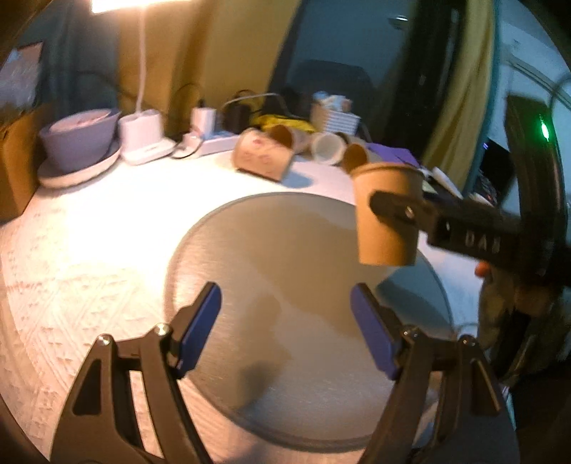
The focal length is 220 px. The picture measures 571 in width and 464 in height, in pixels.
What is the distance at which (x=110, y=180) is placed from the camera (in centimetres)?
24.9

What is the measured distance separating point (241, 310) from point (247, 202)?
0.513 ft

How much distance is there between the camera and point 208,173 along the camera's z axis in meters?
0.326

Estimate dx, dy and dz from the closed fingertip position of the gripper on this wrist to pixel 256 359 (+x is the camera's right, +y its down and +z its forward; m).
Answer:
(-0.019, 0.054, 0.000)

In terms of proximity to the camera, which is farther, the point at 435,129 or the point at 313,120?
the point at 435,129

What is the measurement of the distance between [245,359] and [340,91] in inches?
33.65

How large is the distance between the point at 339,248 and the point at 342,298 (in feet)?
0.236

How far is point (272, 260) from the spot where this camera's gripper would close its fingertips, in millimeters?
81

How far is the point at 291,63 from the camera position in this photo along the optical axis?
47.5 centimetres

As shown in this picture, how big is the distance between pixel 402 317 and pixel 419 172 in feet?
0.449

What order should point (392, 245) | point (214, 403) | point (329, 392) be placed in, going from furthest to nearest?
point (392, 245) > point (329, 392) > point (214, 403)

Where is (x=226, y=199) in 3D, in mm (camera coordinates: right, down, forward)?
(-76, -42, 280)

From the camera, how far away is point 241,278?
185 millimetres

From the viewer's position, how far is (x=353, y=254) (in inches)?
9.53

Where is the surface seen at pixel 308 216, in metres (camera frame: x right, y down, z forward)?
(0.032, -0.019, 0.283)

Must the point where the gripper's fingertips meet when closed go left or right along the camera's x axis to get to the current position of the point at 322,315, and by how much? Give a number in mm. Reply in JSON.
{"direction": "right", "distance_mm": 33}

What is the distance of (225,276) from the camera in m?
0.182

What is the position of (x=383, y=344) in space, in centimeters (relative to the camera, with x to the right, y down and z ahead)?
(3.9, 4.5, 7.2)

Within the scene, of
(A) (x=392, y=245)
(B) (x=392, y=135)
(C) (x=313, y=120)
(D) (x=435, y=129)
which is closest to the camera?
(A) (x=392, y=245)

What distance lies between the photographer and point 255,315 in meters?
0.159

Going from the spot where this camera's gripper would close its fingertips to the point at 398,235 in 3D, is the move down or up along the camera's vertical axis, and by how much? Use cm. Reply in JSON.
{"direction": "up", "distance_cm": 3.1}

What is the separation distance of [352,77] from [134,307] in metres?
0.930

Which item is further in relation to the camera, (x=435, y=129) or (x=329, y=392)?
(x=435, y=129)

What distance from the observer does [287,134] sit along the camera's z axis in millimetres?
429

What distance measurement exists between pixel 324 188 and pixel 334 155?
143mm

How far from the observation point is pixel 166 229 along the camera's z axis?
208 millimetres

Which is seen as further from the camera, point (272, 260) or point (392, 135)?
point (392, 135)
